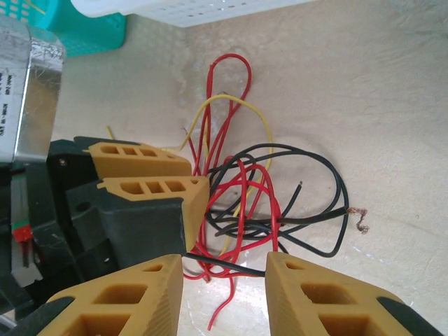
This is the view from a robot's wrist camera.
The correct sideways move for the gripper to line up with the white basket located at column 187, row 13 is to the left.
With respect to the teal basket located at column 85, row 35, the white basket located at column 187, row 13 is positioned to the right in the frame.
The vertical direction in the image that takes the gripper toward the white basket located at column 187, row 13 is up.
